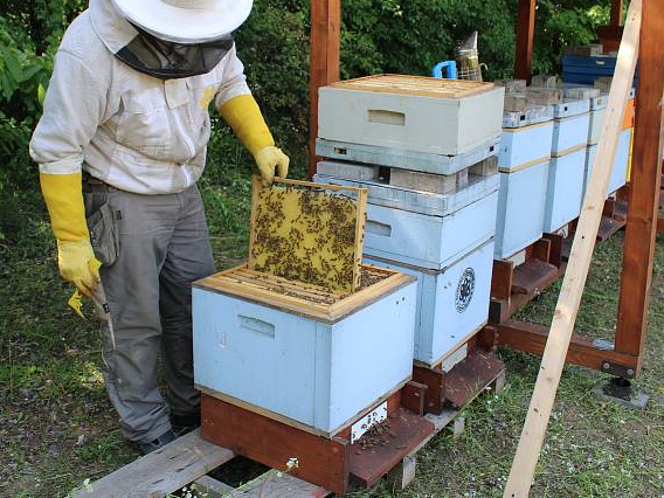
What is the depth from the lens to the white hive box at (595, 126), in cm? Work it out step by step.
Opposite edges: (598, 108), (595, 144)
Real span across the view ≈ 19.6 cm
Apparent span = sqrt((598 - 595)^2 + (144 - 108)^2) = 36 px
Focal length ≈ 740 px
Distance = focal length * real span / apparent span = 740 * 19.6 / 36 = 402.9 cm
